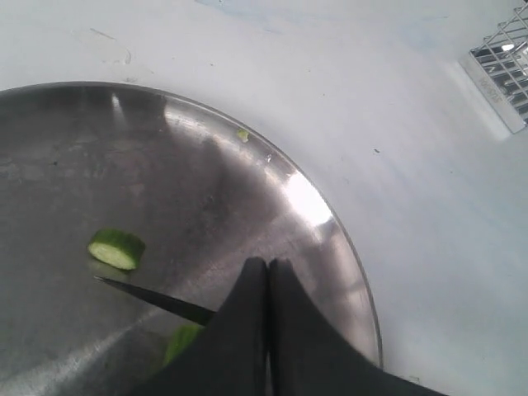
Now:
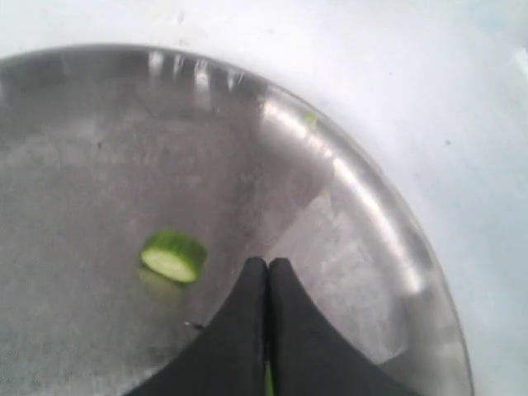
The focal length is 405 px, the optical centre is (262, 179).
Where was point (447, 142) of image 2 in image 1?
[375, 151]
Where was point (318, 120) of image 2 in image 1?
[250, 136]
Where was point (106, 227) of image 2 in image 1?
[60, 228]
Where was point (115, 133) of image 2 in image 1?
[69, 153]
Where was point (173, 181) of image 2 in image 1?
[120, 190]
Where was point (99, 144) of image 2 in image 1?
[55, 163]
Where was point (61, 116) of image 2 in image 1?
[22, 141]
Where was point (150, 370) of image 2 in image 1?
[99, 343]
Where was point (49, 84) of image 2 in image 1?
[12, 116]
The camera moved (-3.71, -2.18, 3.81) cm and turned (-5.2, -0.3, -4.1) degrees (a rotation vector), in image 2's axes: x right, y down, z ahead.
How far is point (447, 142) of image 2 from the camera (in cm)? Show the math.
Same point in image 1: (375, 151)
Lens distortion: small
With the camera's turn undone = (375, 151) rotated by (5.2, 0.3, 4.1) degrees = (381, 122)
Parallax in x = 381 - 447 = -66 px
Pixels from centre = 381 - 262 = 119 px
Depth = (focal length * move right - pixels from centre * move ahead) / parallax = (405 * (-3.71) - 119 * 3.81) / (-66) = (-1502.55 - 453.39) / (-66) = -1955.94 / (-66) = 29.6 cm
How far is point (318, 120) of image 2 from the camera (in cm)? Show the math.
Same point in image 1: (250, 136)
Lens distortion: small
With the camera's turn undone = (250, 136) rotated by (5.2, 0.3, 4.1) degrees = (256, 98)
Parallax in x = 256 - 318 = -62 px
Pixels from centre = 256 - 262 = -6 px
Depth = (focal length * move right - pixels from centre * move ahead) / parallax = (405 * (-3.71) - (-6) * 3.81) / (-62) = (-1502.55 - (-22.86)) / (-62) = -1479.69 / (-62) = 23.9 cm
